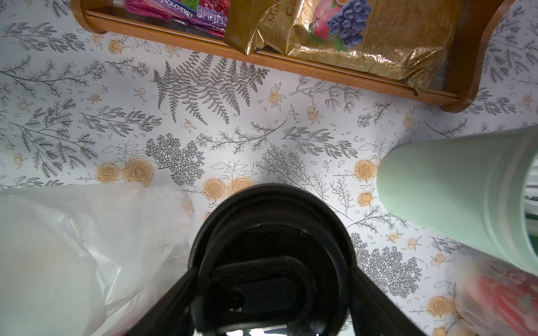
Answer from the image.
Operator: pointing at the green straw cup at (451,184): required horizontal and vertical move
Use cm. Format: JSON Use signs: + is right and down.
Robot: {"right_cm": 15.4, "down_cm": -0.4}
Operator: tcp to the green straw cup at (451,184) along the approach axis, how far
Use cm. Format: JSON
Robot: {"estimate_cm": 7.8}
